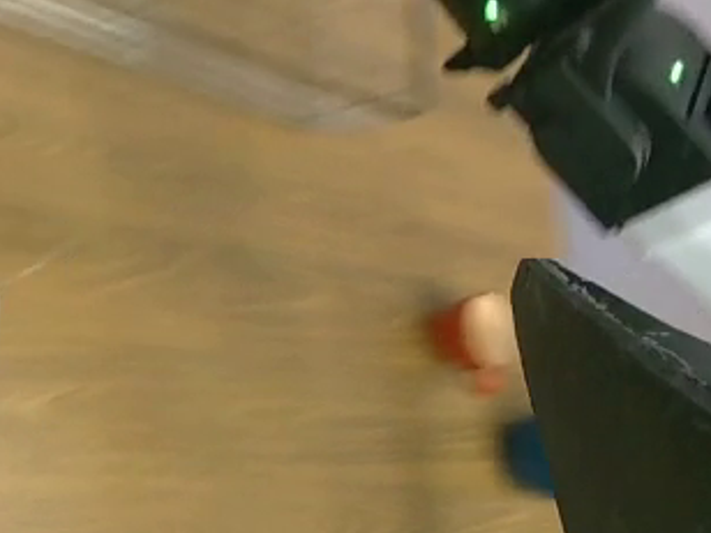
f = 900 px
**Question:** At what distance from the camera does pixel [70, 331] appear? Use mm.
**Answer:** 535 mm

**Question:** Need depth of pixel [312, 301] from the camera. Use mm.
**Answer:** 702 mm

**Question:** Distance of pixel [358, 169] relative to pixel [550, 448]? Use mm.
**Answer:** 647 mm

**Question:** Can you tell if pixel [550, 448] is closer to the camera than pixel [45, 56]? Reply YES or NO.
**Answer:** YES

